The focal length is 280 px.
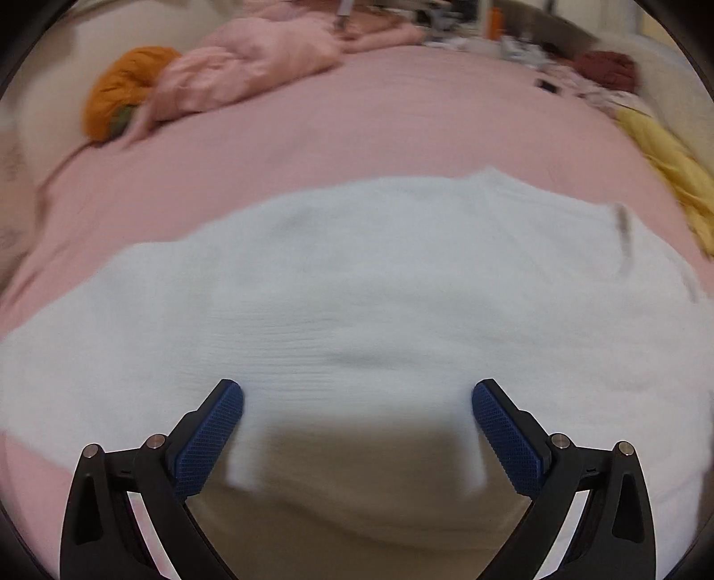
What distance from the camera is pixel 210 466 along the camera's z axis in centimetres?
7.1

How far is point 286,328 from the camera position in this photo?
120 mm

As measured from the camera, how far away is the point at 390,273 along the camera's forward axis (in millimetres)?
132

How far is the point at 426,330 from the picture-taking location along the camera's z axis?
117mm

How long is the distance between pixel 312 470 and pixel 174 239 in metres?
0.182

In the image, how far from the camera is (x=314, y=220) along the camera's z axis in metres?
0.150

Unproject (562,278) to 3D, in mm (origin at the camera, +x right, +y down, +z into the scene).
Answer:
(121, -16, 129)

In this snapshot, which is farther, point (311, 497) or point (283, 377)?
point (283, 377)

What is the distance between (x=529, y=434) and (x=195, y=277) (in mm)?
168

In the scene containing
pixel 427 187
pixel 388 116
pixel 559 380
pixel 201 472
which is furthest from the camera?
pixel 388 116

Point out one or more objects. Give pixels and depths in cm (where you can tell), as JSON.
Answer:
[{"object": "white knitted garment", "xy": [357, 303], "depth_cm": 12.5}, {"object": "pink bedsheet", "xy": [357, 124], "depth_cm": 24.7}, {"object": "crumpled pink blanket", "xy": [250, 66]}]

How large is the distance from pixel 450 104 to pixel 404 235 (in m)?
0.297

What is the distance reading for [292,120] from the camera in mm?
267

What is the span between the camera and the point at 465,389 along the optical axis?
103mm

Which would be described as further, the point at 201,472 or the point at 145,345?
the point at 145,345

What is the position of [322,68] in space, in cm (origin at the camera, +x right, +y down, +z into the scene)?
(-7.2, -49.8, 42.1)

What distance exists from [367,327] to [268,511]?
0.088 meters

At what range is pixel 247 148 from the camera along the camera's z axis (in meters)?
0.236
